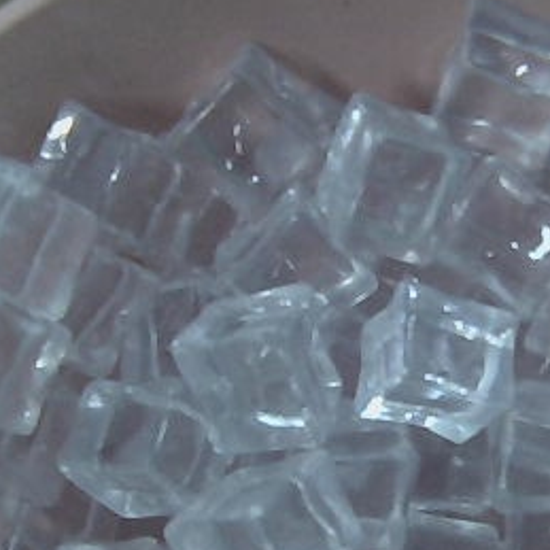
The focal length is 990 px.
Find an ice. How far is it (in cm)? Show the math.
Pixel: (506, 98)
Edge pixels: (484, 152), (537, 18)
Apparent span = √((537 − 484)² + (152 − 18)²) = 144 px
True span ≈ 2.7 cm
Depth = focal length × true span ÷ apparent span = 990 × 2.7 ÷ 144 = 18.6 cm
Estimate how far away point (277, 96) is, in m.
0.187
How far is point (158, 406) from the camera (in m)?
0.176
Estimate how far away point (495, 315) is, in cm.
18.5
